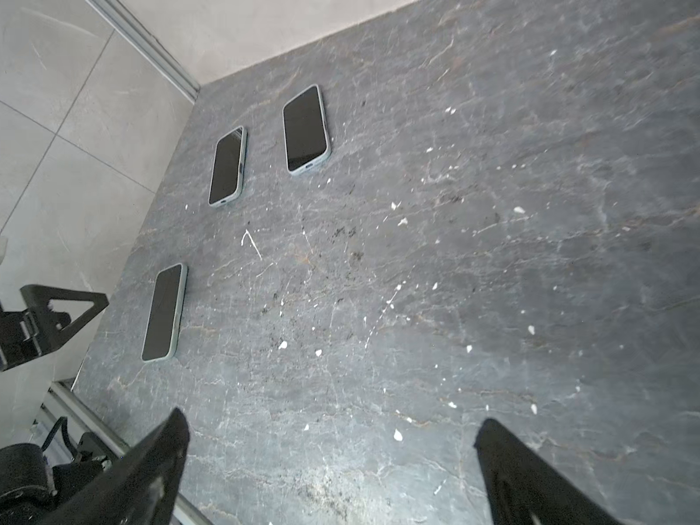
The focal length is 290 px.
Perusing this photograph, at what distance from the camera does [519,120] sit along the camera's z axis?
1.048 ft

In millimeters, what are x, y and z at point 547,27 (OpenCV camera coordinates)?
(218, -245, 343)

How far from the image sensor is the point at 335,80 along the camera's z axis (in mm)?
485

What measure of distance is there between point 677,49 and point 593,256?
194 millimetres

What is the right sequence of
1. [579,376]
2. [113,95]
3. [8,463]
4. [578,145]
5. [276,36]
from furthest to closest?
[113,95] > [276,36] > [8,463] > [578,145] > [579,376]

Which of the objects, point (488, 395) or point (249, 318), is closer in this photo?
point (488, 395)

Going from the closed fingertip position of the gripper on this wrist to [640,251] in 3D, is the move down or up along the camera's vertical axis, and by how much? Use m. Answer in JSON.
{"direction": "up", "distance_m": 0.058}

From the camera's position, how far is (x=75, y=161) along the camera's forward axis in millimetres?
583

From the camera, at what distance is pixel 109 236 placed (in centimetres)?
64.5

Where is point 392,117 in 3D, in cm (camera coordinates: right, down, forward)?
(5.5, -18.3, 40.1)

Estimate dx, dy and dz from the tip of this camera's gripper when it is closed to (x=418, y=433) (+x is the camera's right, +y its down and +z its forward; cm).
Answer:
(6.5, 9.0, 16.7)

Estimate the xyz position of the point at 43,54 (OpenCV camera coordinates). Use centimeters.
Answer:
(-59.1, -37.7, 53.0)

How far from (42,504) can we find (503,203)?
600 mm

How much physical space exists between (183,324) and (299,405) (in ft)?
0.835

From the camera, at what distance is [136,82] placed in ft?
2.198

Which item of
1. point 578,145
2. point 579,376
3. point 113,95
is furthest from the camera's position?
point 113,95

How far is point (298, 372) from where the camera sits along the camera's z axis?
1.088 ft

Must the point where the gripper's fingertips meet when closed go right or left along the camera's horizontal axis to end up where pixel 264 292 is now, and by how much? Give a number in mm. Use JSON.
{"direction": "left", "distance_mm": 112}

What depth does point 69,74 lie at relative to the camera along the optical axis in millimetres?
567

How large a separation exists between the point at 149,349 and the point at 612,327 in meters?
0.576

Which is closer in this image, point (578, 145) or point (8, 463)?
point (578, 145)

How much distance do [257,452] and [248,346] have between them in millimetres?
114

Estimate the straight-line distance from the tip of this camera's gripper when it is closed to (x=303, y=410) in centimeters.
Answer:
24.6

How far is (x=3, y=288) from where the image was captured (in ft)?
1.665

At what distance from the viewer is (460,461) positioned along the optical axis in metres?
0.242

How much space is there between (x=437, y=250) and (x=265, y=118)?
417 millimetres

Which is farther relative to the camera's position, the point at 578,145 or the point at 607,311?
the point at 578,145
